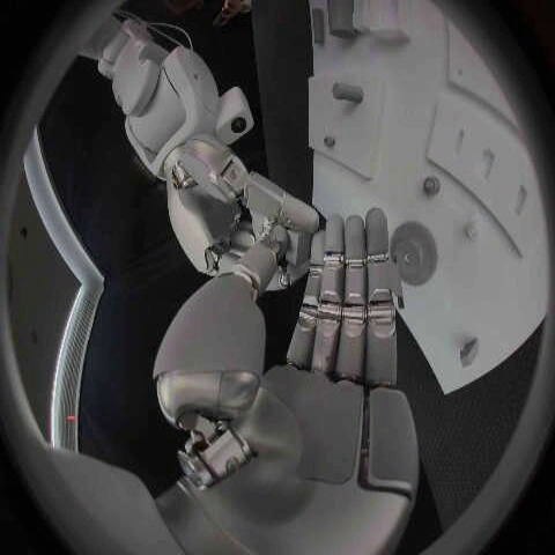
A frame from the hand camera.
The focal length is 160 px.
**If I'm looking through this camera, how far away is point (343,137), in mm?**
about 173 mm

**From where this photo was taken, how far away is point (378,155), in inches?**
about 5.8 in

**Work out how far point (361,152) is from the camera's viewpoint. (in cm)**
about 16.0 cm

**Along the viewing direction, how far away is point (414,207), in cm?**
about 12.7 cm

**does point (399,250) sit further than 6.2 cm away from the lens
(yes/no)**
yes

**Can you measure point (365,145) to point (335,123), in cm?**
about 5.8 cm

